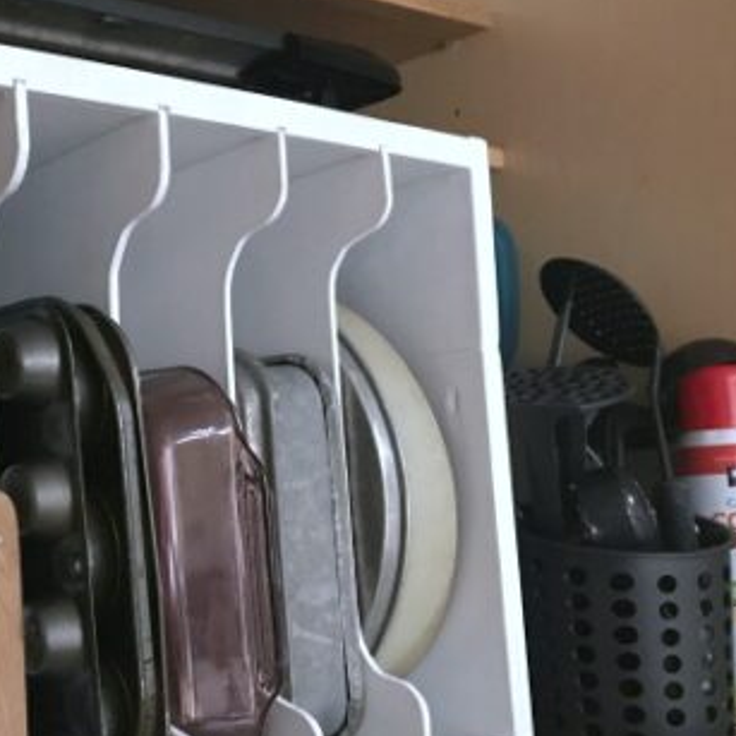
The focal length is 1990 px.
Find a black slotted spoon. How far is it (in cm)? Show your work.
Pixel: (622, 344)
Edges: (576, 260), (696, 545)
Apparent size = sqrt((696 - 576)^2 + (545 - 260)^2) = 309 px
Real size ≈ 20.7 cm
Distance from the camera = focal length * real size / apparent size = 1990 * 20.7 / 309 = 133.3 cm
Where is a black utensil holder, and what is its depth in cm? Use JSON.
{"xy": [631, 650], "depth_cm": 119.5}
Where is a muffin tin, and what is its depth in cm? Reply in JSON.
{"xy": [82, 550], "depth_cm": 104.7}
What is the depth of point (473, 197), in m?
1.25
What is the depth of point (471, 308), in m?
1.25
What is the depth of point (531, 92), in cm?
144.0
